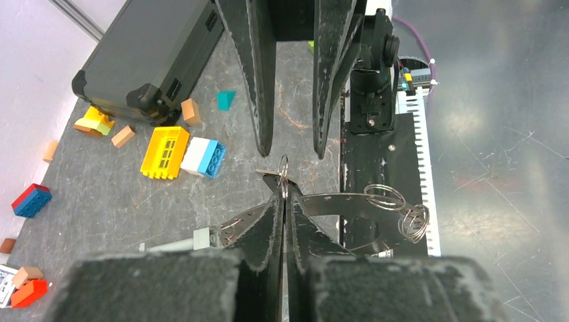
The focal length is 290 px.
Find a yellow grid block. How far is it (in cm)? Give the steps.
Position in the image: (170, 137)
Endpoints: (157, 178), (173, 126)
Span in pixels = √((173 − 157)² + (178 − 126)²) = 54 px
Real span ≈ 10.7 cm
Depth = focal length × real span ÷ span in pixels = 290 × 10.7 ÷ 54 = 57.5 cm
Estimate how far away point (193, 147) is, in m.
0.538
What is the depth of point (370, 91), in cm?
48.4
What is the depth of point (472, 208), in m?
0.388
